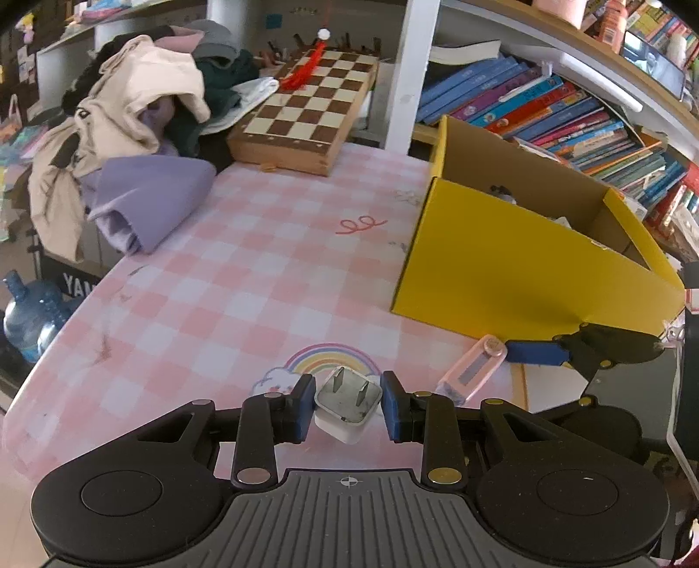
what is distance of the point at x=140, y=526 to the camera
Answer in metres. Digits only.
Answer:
0.039
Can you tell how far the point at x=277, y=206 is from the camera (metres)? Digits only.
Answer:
0.344
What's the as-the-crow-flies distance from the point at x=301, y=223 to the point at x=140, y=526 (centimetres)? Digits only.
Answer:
31.3
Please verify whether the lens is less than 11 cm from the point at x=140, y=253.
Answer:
nope
